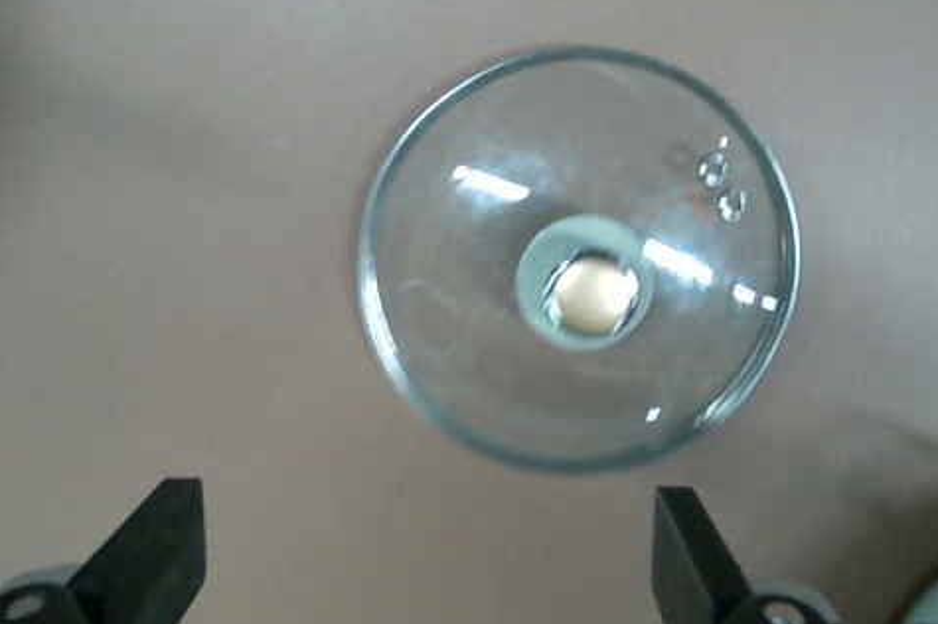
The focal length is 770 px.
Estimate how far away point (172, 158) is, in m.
0.422
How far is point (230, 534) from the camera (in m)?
0.467
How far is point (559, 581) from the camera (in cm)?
46.8
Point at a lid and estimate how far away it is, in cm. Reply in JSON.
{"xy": [579, 267], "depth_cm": 37.0}
